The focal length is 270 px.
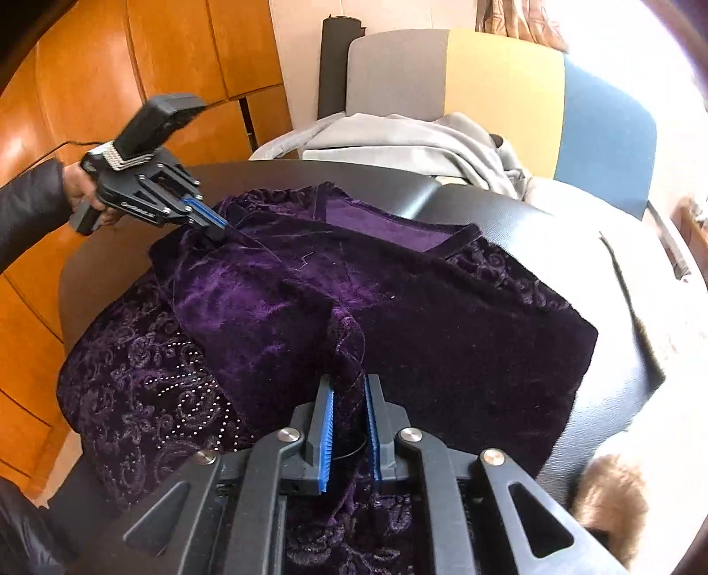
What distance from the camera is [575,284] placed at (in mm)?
213

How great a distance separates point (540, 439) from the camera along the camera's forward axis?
127mm

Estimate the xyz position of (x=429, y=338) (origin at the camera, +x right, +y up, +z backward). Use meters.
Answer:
(0.057, -0.020, -0.184)

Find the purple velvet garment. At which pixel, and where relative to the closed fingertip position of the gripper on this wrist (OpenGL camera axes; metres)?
(398, 310), offset (0.037, 0.036, -0.073)

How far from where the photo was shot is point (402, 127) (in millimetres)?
621

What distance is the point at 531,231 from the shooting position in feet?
0.890

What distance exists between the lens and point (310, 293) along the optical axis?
0.205m

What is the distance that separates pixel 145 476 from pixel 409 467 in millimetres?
195

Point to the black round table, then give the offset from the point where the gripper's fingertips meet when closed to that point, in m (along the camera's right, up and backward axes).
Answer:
(553, 230), offset (0.267, 0.139, -0.142)

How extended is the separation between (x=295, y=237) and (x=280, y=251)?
0.025 meters

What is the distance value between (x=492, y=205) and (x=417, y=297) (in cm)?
22.0

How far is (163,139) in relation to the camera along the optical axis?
17.5 centimetres

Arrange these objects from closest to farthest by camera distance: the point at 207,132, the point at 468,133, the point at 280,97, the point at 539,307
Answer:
the point at 539,307 → the point at 468,133 → the point at 207,132 → the point at 280,97

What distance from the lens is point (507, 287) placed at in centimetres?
20.3

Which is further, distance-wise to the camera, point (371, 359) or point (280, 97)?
point (280, 97)

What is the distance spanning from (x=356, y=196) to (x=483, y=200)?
0.177m

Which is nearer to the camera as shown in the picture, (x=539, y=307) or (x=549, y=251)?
(x=539, y=307)

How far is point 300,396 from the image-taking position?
161mm

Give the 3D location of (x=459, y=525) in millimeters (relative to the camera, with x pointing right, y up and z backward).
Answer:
(24, -46, -42)
